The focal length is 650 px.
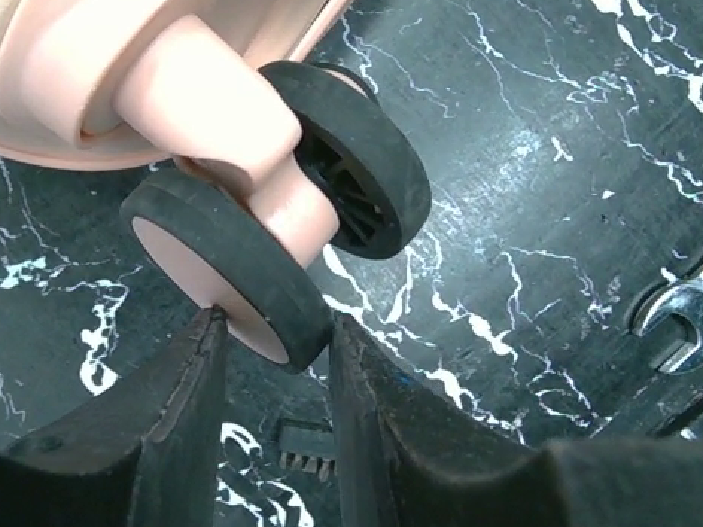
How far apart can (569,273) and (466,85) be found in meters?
0.114

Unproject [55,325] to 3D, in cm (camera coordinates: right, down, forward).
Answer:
(-14.9, 3.1, 31.1)

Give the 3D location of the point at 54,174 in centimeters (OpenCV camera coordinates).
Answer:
(-14.6, -4.4, 30.3)

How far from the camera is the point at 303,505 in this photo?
0.343 meters

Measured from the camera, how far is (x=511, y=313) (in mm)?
353

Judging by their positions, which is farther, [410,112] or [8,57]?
[410,112]

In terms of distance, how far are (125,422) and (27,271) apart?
0.260 m

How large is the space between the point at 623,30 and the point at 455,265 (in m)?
0.151

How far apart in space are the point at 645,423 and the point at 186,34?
0.352 metres

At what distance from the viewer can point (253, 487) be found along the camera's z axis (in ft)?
1.109

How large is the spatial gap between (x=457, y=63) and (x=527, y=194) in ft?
0.253

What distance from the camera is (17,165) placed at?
0.299 meters

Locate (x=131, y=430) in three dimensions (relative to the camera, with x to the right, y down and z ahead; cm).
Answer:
(-2.7, 2.1, 7.8)

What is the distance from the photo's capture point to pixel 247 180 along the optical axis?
124mm

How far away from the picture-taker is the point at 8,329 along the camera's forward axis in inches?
12.08

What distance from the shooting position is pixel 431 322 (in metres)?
0.346

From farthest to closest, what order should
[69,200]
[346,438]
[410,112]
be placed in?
[410,112] → [69,200] → [346,438]

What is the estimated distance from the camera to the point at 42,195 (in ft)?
0.994

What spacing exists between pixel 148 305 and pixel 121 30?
0.770 ft

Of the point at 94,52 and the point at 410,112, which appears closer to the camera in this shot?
the point at 94,52

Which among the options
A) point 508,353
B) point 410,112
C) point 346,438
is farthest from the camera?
point 508,353

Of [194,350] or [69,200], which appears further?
[69,200]

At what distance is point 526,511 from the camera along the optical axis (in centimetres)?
3.3
